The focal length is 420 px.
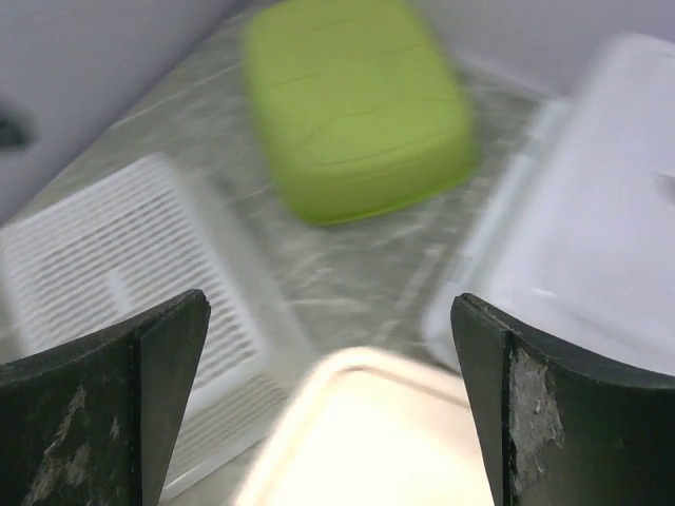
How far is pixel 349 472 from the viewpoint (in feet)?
0.800

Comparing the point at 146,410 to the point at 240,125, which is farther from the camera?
the point at 240,125

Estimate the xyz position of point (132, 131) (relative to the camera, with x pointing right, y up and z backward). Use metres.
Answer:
(-0.316, 0.176, -0.609)

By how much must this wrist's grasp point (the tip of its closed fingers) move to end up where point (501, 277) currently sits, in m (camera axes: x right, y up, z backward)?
(0.131, -0.006, -0.191)

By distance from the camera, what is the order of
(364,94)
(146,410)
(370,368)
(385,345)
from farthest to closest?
(364,94) > (385,345) > (370,368) > (146,410)

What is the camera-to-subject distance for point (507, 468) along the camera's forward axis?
4.09 inches

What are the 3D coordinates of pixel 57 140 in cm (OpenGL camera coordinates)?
(-40.6, 15.4, -57.8)

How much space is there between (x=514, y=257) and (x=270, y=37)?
0.439 metres

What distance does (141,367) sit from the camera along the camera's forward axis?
0.318 feet

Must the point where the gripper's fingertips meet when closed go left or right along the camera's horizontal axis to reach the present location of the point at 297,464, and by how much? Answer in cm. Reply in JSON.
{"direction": "left", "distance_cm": 2.5}

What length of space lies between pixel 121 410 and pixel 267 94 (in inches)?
19.43

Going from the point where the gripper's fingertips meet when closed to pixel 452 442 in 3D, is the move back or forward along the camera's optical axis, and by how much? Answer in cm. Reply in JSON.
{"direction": "forward", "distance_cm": 9.8}

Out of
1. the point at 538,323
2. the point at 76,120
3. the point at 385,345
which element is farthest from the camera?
the point at 76,120

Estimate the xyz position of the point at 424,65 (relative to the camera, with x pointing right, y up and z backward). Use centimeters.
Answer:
(10.0, 23.4, -52.4)

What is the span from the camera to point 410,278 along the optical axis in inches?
19.43

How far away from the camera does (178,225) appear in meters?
0.422

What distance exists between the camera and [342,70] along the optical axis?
0.529m

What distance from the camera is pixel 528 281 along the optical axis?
33.5cm

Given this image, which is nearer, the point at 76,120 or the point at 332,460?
the point at 332,460

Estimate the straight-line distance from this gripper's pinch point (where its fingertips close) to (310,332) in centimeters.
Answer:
33.5

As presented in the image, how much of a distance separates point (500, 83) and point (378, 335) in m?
0.418

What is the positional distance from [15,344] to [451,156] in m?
0.563

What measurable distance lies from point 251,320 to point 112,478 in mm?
298

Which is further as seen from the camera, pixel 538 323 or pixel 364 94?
pixel 364 94

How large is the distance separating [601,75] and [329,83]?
0.990 feet

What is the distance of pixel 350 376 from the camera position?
26.6 cm

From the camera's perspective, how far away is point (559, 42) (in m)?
0.533
